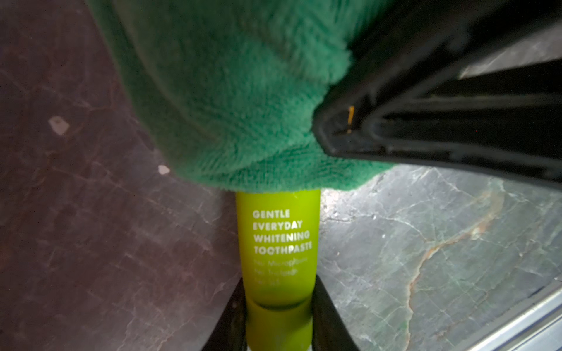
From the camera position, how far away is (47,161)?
0.083m

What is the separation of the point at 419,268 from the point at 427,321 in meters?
0.034

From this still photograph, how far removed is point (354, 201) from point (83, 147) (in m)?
0.123

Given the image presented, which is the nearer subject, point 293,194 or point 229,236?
point 293,194

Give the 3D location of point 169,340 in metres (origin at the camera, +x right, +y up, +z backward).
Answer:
(-0.057, -0.081, -0.102)

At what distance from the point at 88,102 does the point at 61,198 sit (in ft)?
0.138

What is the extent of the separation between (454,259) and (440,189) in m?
0.039

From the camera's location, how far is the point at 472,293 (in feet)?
0.363

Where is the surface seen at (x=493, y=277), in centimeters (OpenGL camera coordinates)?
(12.0, -5.4, -11.0)

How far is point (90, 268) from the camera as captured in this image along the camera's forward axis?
93 mm

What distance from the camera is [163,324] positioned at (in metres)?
0.101

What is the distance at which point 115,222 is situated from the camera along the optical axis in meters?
0.090

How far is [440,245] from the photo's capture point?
0.341 ft

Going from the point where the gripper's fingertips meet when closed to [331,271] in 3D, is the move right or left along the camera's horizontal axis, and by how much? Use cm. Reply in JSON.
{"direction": "right", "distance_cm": 2.7}

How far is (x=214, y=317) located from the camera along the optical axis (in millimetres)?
102

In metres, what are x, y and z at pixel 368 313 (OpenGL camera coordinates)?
(0.049, -0.072, -0.108)

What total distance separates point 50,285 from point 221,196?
0.299ft

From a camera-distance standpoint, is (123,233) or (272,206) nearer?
(272,206)

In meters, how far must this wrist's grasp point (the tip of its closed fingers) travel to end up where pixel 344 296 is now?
0.038

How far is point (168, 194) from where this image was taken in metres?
0.089

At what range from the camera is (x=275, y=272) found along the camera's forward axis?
7.0 cm

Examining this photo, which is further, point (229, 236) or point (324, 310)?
point (229, 236)

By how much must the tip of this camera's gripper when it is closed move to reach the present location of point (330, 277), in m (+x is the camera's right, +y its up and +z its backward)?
(0.027, 0.000, -0.007)

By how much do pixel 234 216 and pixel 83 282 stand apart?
0.256 feet

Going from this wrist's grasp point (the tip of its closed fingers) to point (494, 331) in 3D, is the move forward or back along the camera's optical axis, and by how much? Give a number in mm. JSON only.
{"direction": "forward", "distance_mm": 21}
